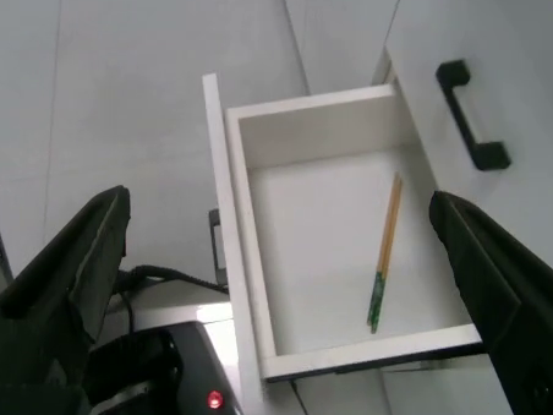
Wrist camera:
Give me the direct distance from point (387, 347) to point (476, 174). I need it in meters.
0.192
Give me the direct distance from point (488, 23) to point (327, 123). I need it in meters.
0.261
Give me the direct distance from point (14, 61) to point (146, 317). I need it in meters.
1.072
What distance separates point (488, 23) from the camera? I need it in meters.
0.300
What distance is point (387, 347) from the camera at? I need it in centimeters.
41.5
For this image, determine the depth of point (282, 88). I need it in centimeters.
112.0
